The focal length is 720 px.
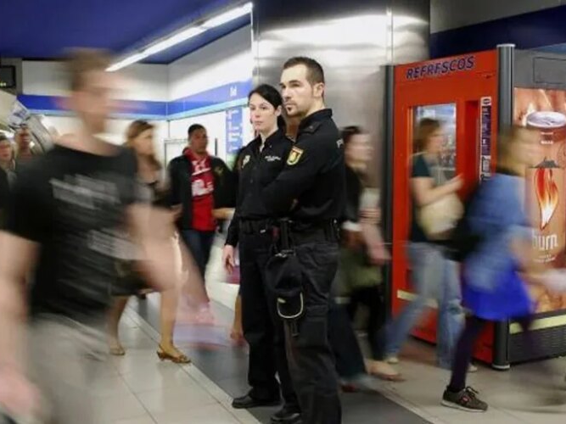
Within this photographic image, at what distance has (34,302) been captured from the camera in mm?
1981

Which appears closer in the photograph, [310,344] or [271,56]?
[310,344]

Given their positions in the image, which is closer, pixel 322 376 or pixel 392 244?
pixel 322 376

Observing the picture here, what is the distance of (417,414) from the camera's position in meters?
3.60

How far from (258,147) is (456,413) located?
1.68 metres

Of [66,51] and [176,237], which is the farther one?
[176,237]

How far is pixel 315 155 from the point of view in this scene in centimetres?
282

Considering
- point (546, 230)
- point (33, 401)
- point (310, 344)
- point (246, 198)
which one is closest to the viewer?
point (33, 401)

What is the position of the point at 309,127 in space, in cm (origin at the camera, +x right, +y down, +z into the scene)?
(11, -34, 290)

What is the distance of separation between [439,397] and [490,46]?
9.79 ft

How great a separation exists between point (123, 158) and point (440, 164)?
3064mm

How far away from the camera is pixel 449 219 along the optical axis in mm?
3958

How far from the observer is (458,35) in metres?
5.97

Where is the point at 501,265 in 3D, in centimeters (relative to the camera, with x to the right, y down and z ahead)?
(104, 25, 345)

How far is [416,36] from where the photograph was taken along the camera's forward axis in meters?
5.32

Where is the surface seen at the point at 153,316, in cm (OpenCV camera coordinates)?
(-104, 84, 574)

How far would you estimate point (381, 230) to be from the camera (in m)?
5.17

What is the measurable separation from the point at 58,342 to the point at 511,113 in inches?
121

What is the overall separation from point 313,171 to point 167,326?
2062 millimetres

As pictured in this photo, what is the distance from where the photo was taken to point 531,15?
523 cm

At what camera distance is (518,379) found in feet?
13.7

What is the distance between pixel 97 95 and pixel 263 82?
3523 millimetres

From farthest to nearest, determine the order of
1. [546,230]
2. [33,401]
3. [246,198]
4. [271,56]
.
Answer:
1. [271,56]
2. [546,230]
3. [246,198]
4. [33,401]
